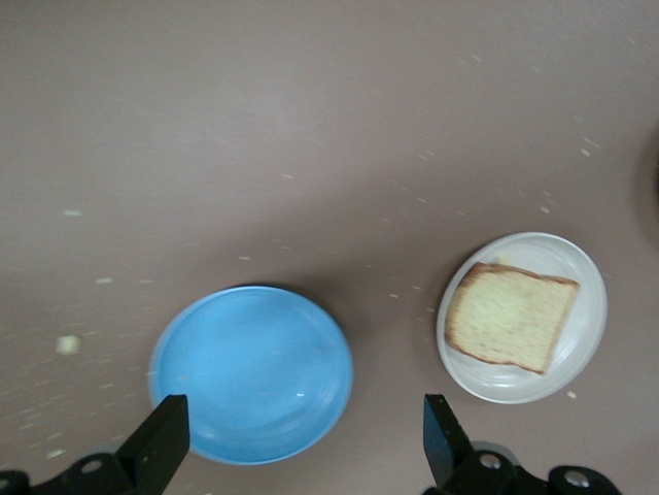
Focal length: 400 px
### remaining gripper advance to the blue plate at (259,361)? (in centimetres) Just the number.
25.1

### am i left of the slice at (509,311)
Yes

### Lateral offset, tool tip to the blue plate at (259,361)? (in centimetres) Just the number. Use signs: + is right.
-6.7

### Work out how far the brown crust at (479,268) is from the camera's viewpoint. (in centimetres) Just the number.
42.6

### Left of the end effector or right of it, where's the brown crust at (479,268)?
right

### Quick check: fingertips to the slice at (509,311), along the approach axis, how far? (in centimetres) Just the number.
27.2

### In the image seen by the wrist camera, must the arm shift upward or downward to aim at the brown crust at (479,268)?
up

